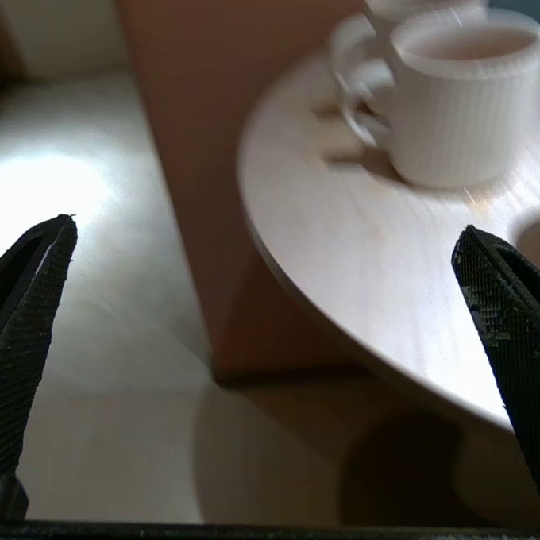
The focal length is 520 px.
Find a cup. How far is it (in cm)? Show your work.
Location: (441, 136)
Edges: (391, 38), (521, 140)
Apparent size = sqrt((521 - 391)^2 + (140 - 38)^2) = 165 px
Actual size: about 11.4 cm
Depth = focal length * actual size / apparent size = 520 * 11.4 / 165 = 35.9 cm
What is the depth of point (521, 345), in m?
0.107
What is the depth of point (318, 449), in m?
0.994
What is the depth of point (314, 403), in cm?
107.2
